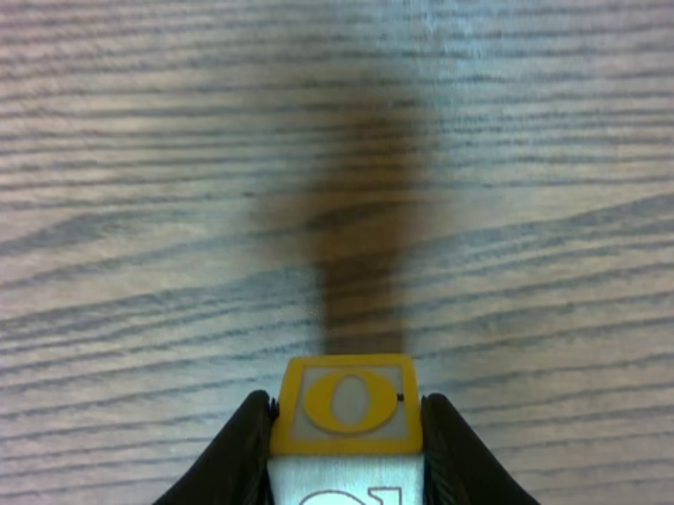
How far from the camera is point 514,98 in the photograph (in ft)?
0.370

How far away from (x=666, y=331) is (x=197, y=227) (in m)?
0.138

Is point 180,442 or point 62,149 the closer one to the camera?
point 62,149

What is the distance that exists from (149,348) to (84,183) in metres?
0.051

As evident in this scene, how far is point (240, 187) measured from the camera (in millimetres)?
124

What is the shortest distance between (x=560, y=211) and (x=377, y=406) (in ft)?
0.244

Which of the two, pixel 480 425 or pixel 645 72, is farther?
pixel 480 425

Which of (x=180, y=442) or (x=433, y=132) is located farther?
(x=180, y=442)

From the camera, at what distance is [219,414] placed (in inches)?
5.66

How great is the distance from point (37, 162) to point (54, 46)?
1.18 inches

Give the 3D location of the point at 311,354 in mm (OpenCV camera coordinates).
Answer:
(-7, 30, 136)

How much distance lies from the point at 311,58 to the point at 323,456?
3.58 inches

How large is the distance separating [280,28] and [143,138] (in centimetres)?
4.5

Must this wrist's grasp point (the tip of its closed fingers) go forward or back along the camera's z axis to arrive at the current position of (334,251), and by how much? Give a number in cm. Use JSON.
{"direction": "forward", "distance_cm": 3.2}

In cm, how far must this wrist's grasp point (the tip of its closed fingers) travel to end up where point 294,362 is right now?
1.9

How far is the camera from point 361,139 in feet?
0.388

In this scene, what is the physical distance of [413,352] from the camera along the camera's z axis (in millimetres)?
134

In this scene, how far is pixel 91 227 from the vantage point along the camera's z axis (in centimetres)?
13.0

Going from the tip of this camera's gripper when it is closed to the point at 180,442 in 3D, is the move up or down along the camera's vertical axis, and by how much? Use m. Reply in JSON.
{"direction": "down", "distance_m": 0.026}

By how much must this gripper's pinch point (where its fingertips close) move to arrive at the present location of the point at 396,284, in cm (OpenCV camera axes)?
(1.2, -2.6, 3.4)

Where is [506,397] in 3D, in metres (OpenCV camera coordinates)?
(0.052, 0.044, 0.136)

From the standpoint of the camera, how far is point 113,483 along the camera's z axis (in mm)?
154

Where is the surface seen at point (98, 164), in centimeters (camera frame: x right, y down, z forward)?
(-6.3, -2.3, 12.5)

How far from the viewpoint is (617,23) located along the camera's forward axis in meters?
0.106

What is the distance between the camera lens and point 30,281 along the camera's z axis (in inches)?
5.33
